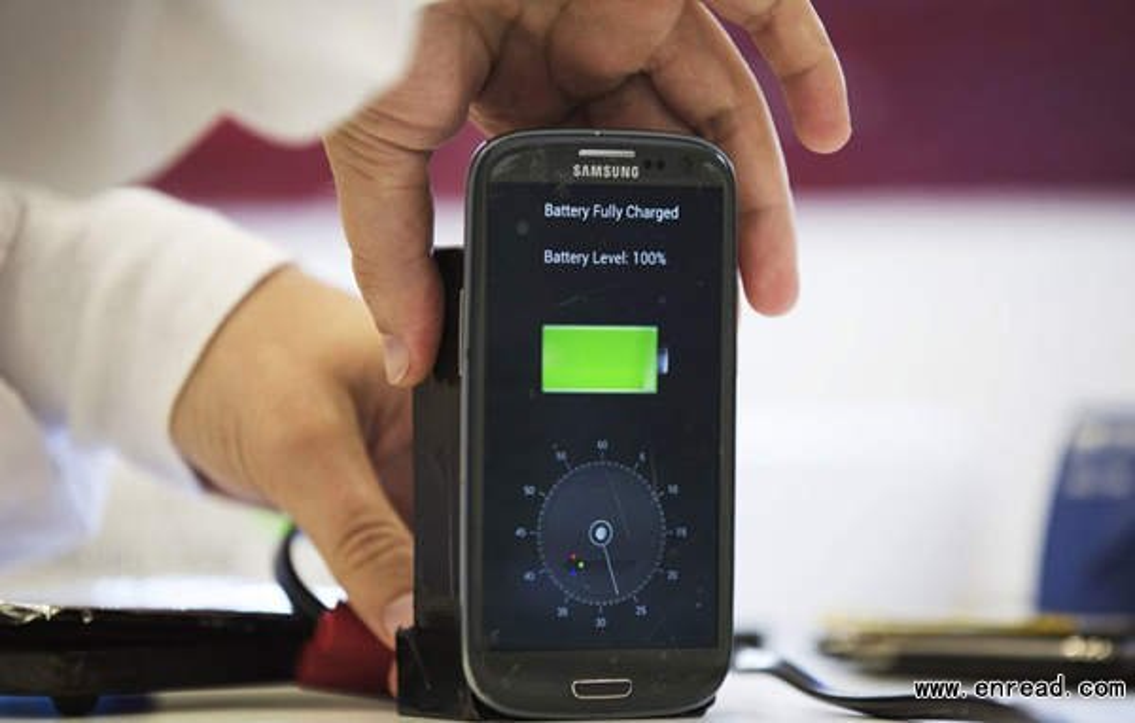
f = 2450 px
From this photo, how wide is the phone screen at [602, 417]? 2.1 in or so.
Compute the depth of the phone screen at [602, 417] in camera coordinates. Approximately 22.1 in.
